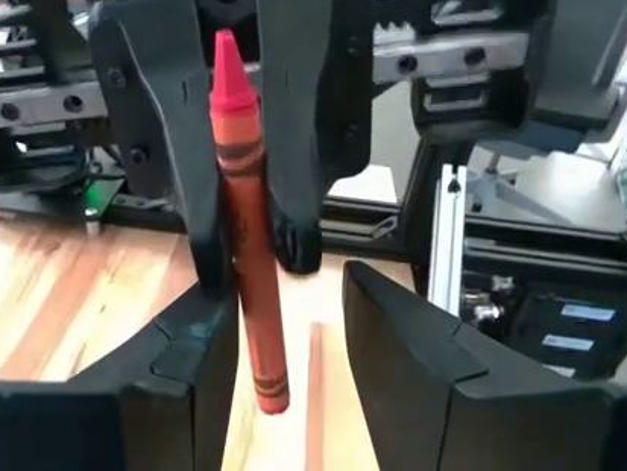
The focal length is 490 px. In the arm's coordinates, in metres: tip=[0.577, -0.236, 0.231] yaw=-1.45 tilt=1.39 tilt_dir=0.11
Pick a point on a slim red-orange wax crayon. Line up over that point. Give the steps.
Slim red-orange wax crayon: pixel (248, 228)
Where the gripper would land: (297, 287)
Error right in the picture ~ -0.012 m
Error up in the picture ~ -0.006 m, after correcting for the viewing angle (in raw pixels, the point is above the landing spot)
Picture right, in the arm's axes = (cos(yaw), sin(yaw)) = (cos(-1.45), sin(-1.45)) = (0.121, -0.993)
Picture up, in the arm's axes = (-sin(yaw), cos(yaw)) = (0.993, 0.121)
Move = error right * picture right + error up * picture up = -0.012 * (0.121, -0.993) + (-0.006) * (0.993, 0.121) = (-0.007, 0.011) m
New position = tip + move = (0.577, -0.236) + (-0.007, 0.011) = (0.570, -0.225) m
Length of the move = sqrt((-0.007)**2 + 0.011**2) = 0.013 m
Already lined up (within 0.02 m)? 0.013 < 0.02, so yes
